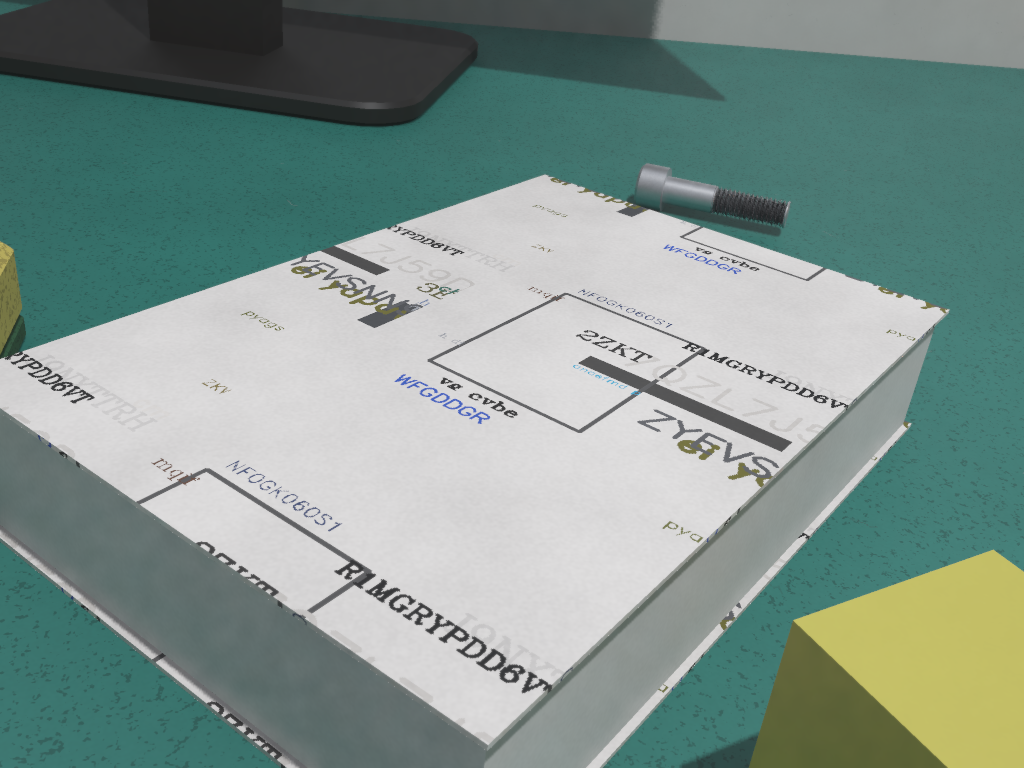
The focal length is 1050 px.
Between the point at [925, 578] and the bolt at [704, 197], the one lying at greater depth is the bolt at [704, 197].
Between the point at [864, 439] and the point at [326, 457], the one lying at greater depth is the point at [864, 439].
Between the point at [680, 529] and the point at [889, 578], the one lying at greater depth is the point at [889, 578].
From the viewpoint of this photo, the point at [222, 375] is 186 millimetres away.
The distance separating the bolt at [704, 197] and the point at [326, 457] is roughly 236 millimetres.
From where the picture was taken, the point at [659, 484] is about 170 millimetres away.
